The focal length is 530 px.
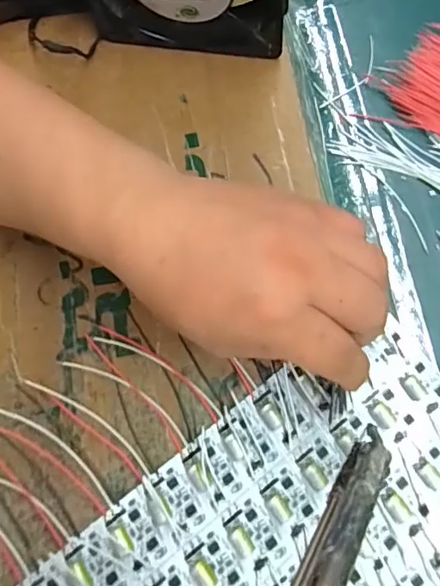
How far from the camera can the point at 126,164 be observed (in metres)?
0.242

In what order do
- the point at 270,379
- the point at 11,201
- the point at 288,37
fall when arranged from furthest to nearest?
the point at 288,37 > the point at 270,379 > the point at 11,201

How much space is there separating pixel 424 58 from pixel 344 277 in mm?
187

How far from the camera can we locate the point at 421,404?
28.2cm

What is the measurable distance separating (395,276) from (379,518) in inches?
4.84

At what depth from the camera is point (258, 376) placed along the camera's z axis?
11.54 inches

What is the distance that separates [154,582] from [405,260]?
0.206 meters

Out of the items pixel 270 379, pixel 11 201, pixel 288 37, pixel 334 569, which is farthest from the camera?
pixel 288 37

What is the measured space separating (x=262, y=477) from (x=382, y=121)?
21.7 centimetres

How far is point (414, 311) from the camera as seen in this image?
295 mm

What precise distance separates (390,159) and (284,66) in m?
0.092

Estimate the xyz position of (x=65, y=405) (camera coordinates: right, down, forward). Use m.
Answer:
(-0.078, 0.056, 0.297)

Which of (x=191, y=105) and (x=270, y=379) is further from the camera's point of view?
(x=191, y=105)

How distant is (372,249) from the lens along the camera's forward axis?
0.239m

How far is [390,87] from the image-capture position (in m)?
0.316

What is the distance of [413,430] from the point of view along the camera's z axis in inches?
11.03

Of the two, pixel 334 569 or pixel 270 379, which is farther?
pixel 270 379

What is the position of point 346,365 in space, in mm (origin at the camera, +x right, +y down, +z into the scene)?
(55, 30, 233)

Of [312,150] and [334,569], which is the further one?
[312,150]

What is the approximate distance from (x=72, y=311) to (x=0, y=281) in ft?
0.152

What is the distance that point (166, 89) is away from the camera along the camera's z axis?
330 millimetres

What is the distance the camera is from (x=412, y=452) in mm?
278

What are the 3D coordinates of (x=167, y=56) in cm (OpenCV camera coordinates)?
(-3.5, -15.7, 33.5)
